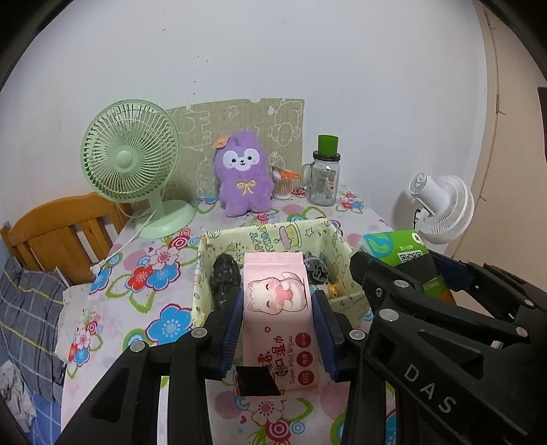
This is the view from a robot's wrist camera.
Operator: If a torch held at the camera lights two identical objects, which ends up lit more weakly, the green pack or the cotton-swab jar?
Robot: the cotton-swab jar
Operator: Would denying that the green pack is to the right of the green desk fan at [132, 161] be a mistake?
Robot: yes
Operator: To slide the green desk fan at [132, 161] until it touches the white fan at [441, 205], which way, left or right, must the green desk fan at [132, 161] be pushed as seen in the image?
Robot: right
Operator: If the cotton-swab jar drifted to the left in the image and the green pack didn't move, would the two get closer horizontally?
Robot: no
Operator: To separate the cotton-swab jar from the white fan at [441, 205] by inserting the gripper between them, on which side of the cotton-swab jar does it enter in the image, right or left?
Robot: right
